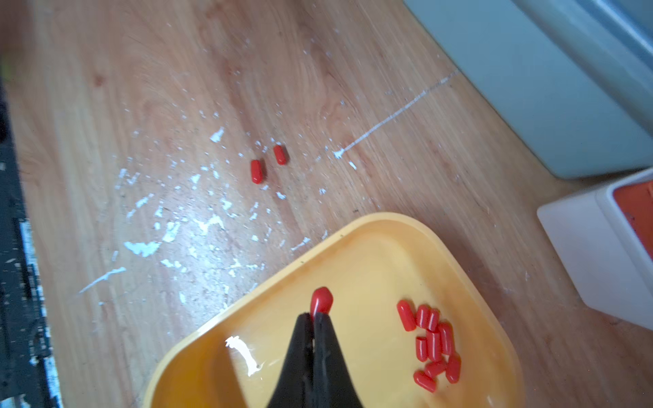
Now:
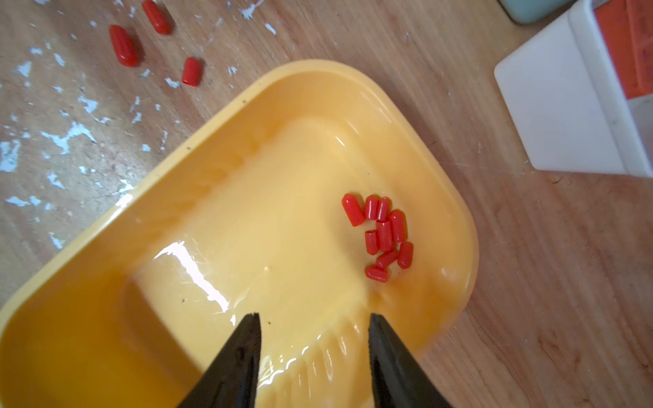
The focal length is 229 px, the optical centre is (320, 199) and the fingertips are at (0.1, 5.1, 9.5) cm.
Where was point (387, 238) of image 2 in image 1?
[436, 348]
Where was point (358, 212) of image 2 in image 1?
[411, 318]
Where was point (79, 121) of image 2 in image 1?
[217, 214]
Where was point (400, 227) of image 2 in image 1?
[448, 340]
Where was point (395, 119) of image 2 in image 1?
[447, 259]
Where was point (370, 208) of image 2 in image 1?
[421, 316]
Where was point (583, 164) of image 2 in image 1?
[635, 318]
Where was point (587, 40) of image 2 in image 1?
[614, 220]
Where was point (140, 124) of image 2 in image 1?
[254, 221]
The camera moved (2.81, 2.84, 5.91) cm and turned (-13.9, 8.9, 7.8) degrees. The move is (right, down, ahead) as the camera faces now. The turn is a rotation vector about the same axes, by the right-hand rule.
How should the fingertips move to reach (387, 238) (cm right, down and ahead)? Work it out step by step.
In image 1: (436, 348)
Lens distortion: small, but non-square pixels can throw off triangulation
Depth by eye: about 18.5 cm
Right of the camera: about 5.5 cm
Down from the camera: about 2.9 cm
Offset = (right, down, depth) - fingertips = (5.5, 2.9, 18.5) - (0.1, 5.1, 9.5) = (5.4, -2.2, 9.0) cm
Between the fingers? no
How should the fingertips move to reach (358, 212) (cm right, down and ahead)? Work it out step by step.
In image 1: (411, 318)
Lens distortion: small, but non-square pixels can throw off triangulation
Depth by eye: about 18.4 cm
Right of the camera: about 3.1 cm
Down from the camera: about 0.9 cm
Offset = (right, down, depth) - fingertips = (3.1, 0.9, 18.4) - (0.1, 5.1, 9.5) = (3.0, -4.2, 8.9) cm
Between the fingers? no
